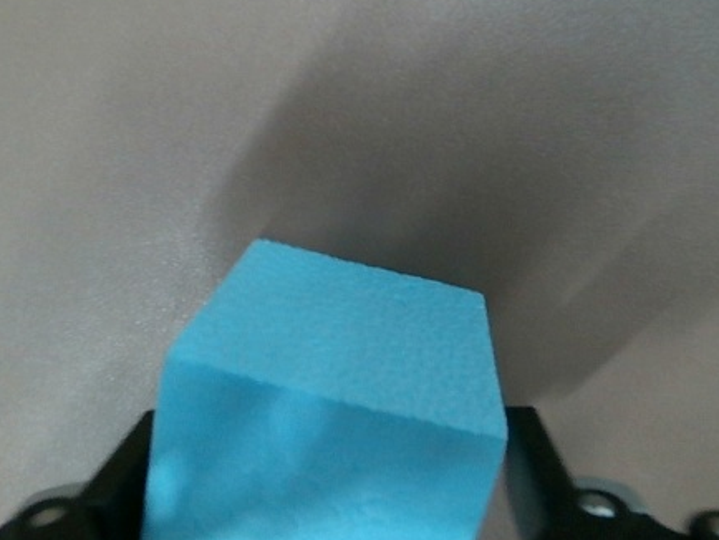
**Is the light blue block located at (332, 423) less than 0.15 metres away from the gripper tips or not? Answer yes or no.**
Yes

